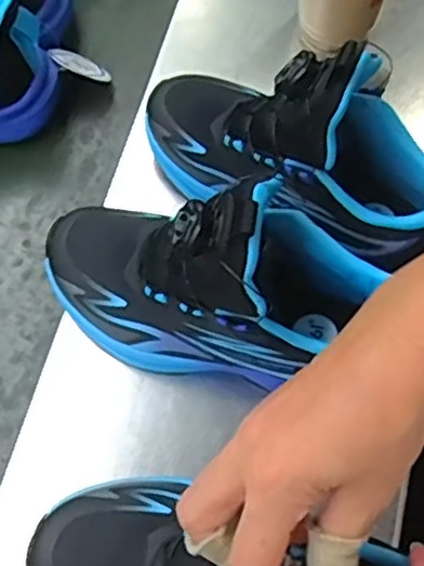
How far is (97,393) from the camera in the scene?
451 millimetres

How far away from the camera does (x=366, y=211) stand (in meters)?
0.40

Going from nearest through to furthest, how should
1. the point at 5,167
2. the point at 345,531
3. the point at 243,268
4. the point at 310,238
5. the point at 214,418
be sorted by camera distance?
1. the point at 345,531
2. the point at 243,268
3. the point at 310,238
4. the point at 214,418
5. the point at 5,167

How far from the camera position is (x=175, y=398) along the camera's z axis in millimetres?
439

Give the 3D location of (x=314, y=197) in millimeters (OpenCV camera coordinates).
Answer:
(59, -48, 404)

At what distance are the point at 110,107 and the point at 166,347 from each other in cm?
23.7

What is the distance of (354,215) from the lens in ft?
1.30

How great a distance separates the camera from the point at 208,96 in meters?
0.48

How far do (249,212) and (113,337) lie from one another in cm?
15.6

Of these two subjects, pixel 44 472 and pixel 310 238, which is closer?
pixel 310 238

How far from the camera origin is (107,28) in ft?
1.98

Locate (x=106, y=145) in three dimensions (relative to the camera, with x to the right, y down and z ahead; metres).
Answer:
(-0.080, -0.104, 0.543)

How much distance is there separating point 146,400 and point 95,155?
0.671 feet

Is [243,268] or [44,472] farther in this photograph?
[44,472]

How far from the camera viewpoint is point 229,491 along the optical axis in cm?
28.6

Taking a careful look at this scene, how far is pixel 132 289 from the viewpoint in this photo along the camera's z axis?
413 mm

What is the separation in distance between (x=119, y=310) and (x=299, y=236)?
4.53 inches

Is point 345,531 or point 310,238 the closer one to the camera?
point 345,531

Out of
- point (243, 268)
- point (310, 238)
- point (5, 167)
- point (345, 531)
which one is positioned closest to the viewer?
point (345, 531)

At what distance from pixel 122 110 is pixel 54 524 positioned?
32.3 centimetres

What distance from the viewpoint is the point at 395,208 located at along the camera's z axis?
46.4 cm

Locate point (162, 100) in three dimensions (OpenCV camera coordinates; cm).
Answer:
(-3.3, -12.2, 47.6)

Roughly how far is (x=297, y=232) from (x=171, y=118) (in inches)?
5.49
